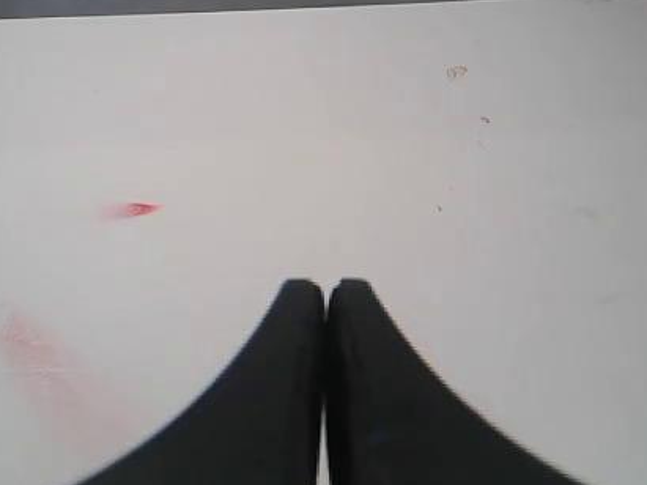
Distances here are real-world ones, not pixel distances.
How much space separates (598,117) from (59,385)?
36.0 centimetres

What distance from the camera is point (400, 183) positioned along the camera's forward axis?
461mm

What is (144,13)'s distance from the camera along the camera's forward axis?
989 millimetres

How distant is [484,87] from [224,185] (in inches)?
7.90

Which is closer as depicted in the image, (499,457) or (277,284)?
(499,457)

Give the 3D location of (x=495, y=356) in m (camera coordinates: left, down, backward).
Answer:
(-0.077, 0.051, -0.359)

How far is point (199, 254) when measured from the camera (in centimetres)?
42.5

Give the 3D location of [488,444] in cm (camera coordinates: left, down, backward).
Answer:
(-1.5, 1.8, -7.2)

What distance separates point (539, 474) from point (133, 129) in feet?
1.622

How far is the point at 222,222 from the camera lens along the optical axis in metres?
0.444

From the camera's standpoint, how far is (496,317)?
37.7cm

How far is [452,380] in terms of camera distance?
351mm

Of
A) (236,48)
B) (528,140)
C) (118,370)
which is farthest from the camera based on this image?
(236,48)

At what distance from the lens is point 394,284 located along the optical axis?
1.306ft

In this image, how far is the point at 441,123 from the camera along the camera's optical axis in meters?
0.508

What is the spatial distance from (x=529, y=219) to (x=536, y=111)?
116 millimetres

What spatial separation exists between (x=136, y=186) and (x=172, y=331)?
129 millimetres

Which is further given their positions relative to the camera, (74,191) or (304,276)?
(74,191)

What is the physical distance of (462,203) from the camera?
443 millimetres

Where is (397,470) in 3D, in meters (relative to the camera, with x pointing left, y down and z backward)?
(-0.006, 0.019, -0.067)

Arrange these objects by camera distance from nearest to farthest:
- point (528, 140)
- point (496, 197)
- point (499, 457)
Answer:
point (499, 457) < point (496, 197) < point (528, 140)

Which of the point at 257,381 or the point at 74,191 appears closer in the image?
the point at 257,381

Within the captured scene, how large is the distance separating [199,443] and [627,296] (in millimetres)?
346
